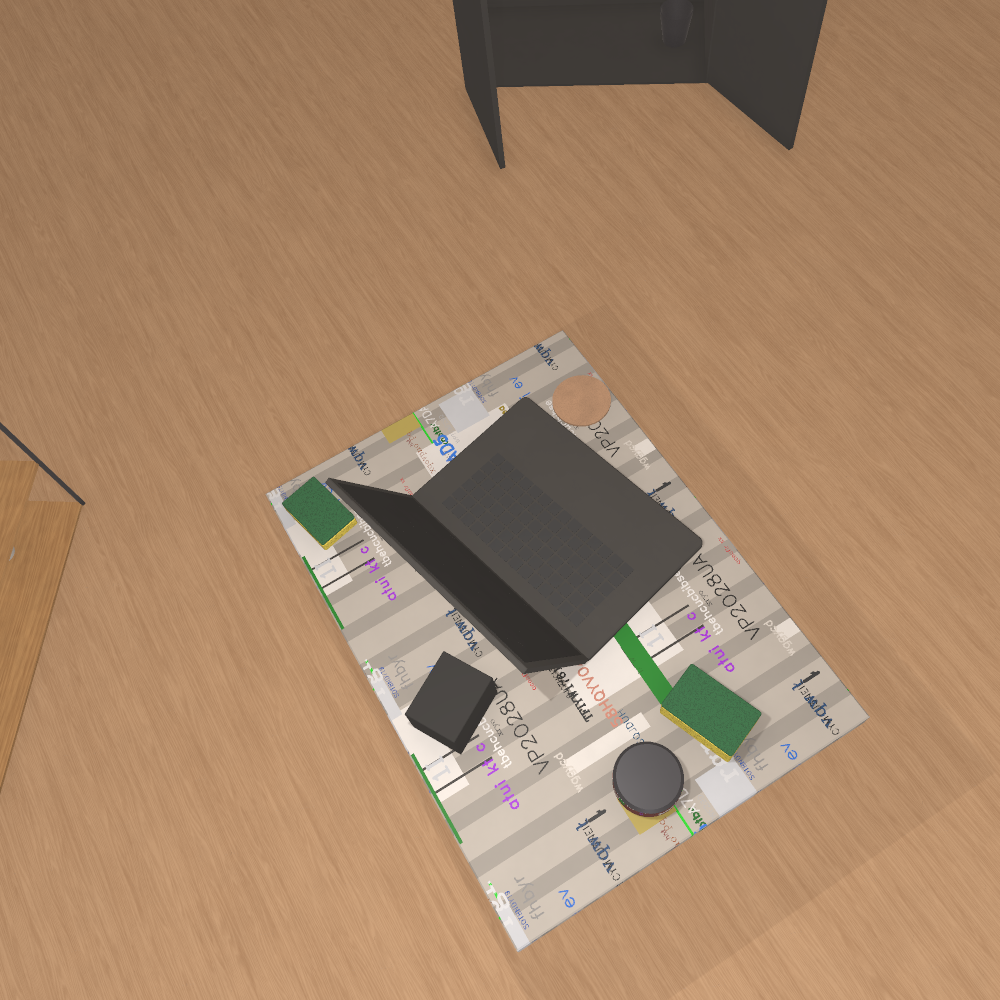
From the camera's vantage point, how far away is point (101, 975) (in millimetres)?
1738

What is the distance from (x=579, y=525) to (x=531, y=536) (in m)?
0.07

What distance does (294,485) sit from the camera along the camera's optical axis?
1.44m

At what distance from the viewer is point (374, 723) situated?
1895 millimetres

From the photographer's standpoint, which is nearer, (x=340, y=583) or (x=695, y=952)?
(x=340, y=583)

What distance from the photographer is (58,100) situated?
275.3 centimetres

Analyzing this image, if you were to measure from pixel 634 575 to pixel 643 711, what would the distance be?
7.12 inches

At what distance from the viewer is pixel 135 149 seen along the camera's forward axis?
2.64 metres

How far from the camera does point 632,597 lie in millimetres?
1306

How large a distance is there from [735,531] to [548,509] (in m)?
0.76

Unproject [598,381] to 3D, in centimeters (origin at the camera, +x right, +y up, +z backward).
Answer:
(14.7, 17.6, -146.8)

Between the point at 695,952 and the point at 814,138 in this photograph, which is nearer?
the point at 695,952

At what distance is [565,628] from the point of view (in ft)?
4.25

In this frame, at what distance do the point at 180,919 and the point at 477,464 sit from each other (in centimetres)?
103.1

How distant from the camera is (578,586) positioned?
4.328 ft

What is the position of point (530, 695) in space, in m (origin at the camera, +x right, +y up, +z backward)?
(0.039, -0.252, -1.272)

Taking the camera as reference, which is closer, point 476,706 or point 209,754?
point 476,706
